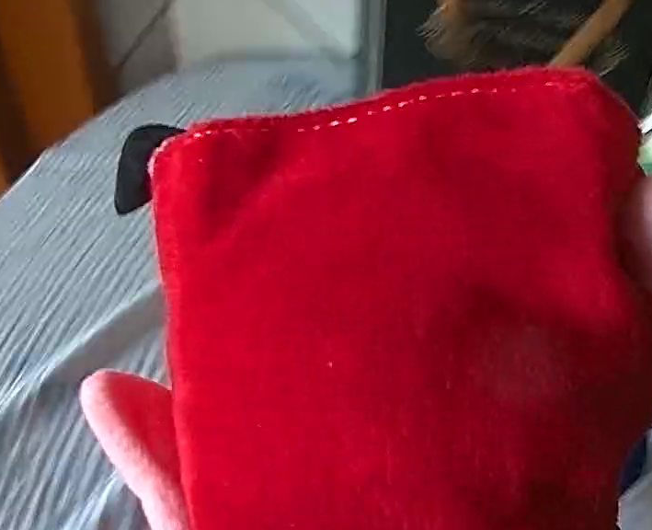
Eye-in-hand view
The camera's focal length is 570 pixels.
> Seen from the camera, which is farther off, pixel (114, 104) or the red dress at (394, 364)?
Pixel (114, 104) is the more distant one.
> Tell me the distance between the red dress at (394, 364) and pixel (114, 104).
Straight line: 47.6 centimetres.
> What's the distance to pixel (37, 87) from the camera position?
Its depth is about 42.6 centimetres.
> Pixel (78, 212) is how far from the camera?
It's roughly 36.1 centimetres from the lens.
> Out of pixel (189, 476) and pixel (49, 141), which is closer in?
The nearer one is pixel (189, 476).
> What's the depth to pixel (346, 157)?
Close to 7.9 centimetres.
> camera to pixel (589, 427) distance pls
7.1 centimetres or so.
